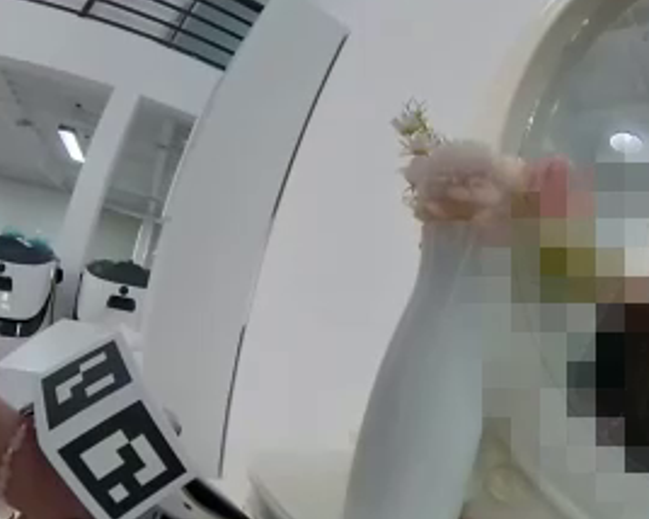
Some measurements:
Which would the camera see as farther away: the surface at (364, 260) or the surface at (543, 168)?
The surface at (364, 260) is further.

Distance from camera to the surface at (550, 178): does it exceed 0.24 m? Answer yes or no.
no

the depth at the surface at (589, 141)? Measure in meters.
It's 0.296 m away.

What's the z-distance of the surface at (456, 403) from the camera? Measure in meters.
Approximately 0.211 m.

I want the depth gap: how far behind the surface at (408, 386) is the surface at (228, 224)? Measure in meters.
Just about 0.801 m.

